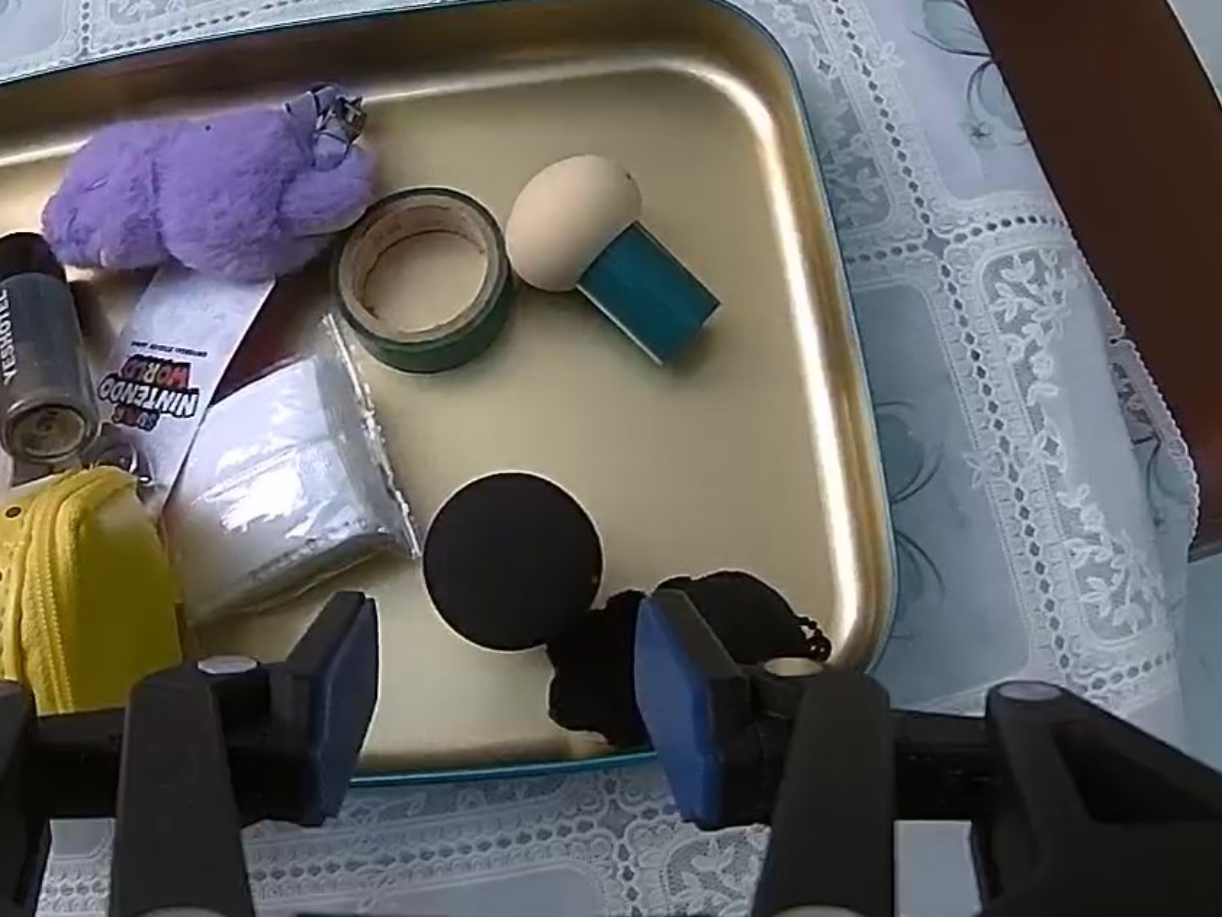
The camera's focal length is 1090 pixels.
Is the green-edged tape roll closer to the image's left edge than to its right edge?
yes
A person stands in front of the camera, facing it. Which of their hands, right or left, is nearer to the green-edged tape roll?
right
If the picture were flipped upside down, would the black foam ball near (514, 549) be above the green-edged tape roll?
yes
